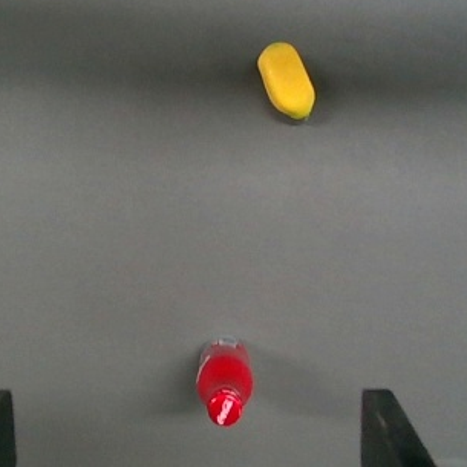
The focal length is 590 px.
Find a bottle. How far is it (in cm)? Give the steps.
Location: (222, 385)
Edges: (196, 383), (253, 383)
Size in the image = 253 − 196 = 57 px
True size ≈ 5.0 cm
Distance = focal length × true size ÷ size in the image = 590 × 5.0 ÷ 57 = 51.8 cm
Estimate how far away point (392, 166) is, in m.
0.662
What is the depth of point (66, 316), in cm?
64.9
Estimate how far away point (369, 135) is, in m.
0.664
